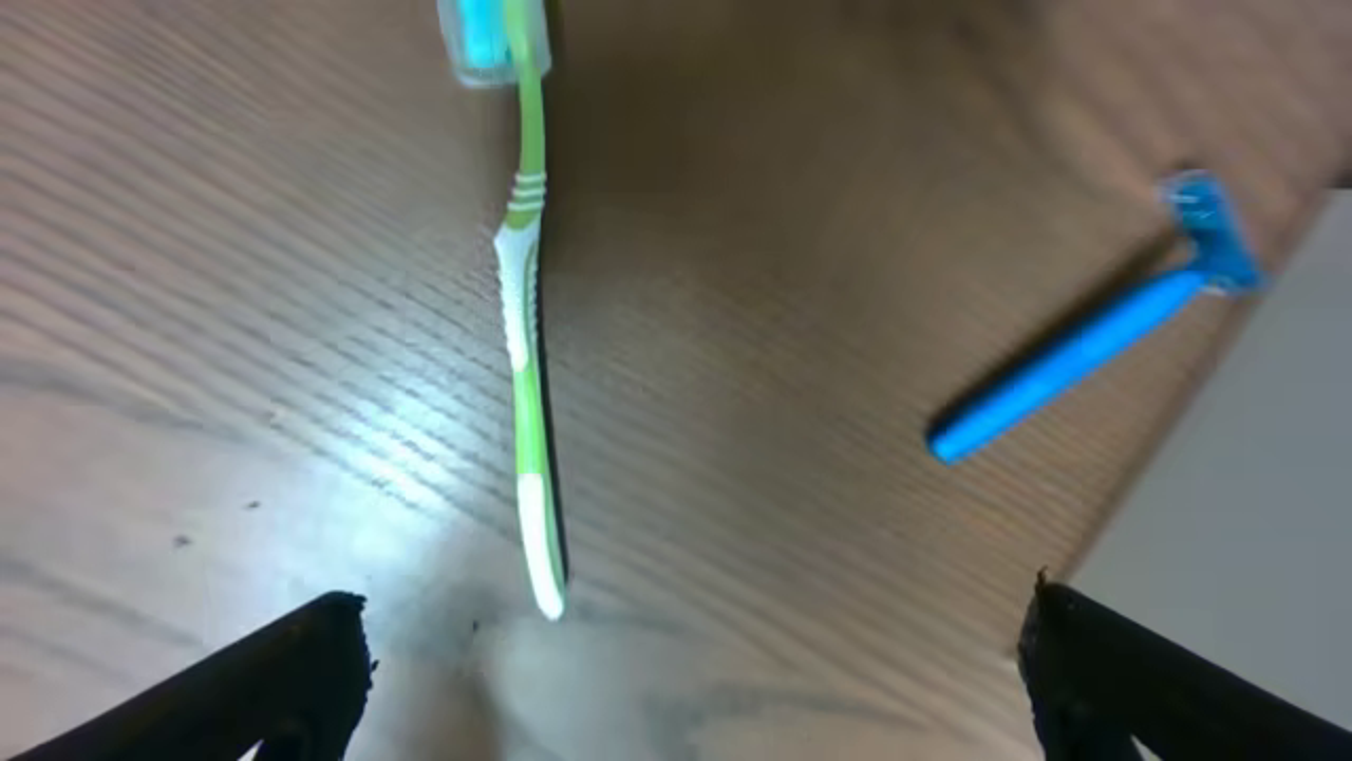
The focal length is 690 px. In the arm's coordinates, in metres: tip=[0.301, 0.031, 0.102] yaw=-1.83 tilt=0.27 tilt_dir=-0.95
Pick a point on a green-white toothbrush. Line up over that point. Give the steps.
Green-white toothbrush: at (495, 32)
Going straight down, the gripper lands at: (613, 400)
Gap right in the picture: about -0.029 m
Gap up in the picture: about 0.099 m
Picture right, in the arm's axes = (cos(yaw), sin(yaw)) = (cos(-1.83), sin(-1.83)) = (-0.256, -0.967)
Picture up, in the arm's axes = (-sin(yaw), cos(yaw)) = (0.967, -0.256)
Move = gap right * picture right + gap up * picture up = -0.029 * (-0.256, -0.967) + 0.099 * (0.967, -0.256) = (0.103, 0.003) m
New position = tip + move = (0.301, 0.031) + (0.103, 0.003) = (0.404, 0.034) m
Length of the move = sqrt(0.103^2 + 0.003^2) = 0.103 m
Lined up before the move (within 0.02 m)? 0.103 >= 0.02, so no
